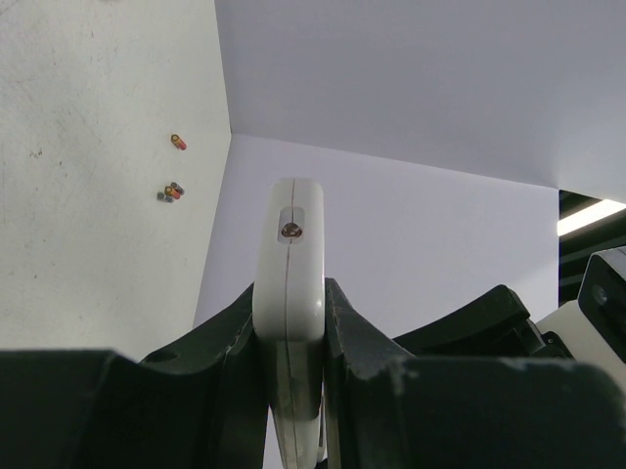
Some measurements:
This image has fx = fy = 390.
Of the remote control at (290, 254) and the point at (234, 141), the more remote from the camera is the point at (234, 141).
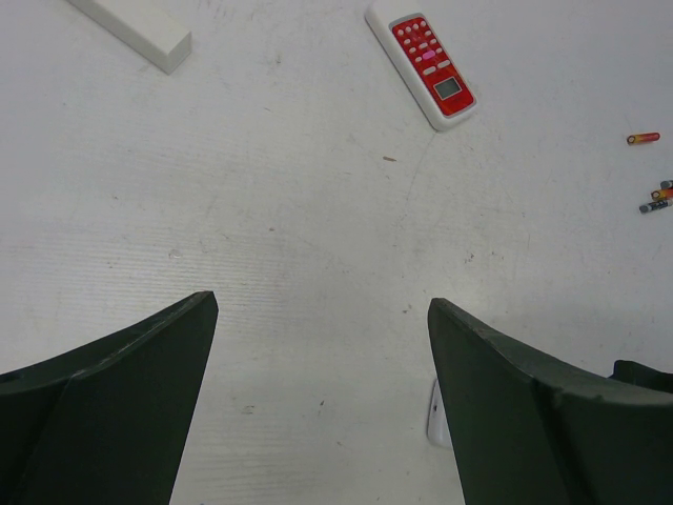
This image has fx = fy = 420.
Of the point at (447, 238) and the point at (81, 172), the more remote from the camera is the point at (447, 238).
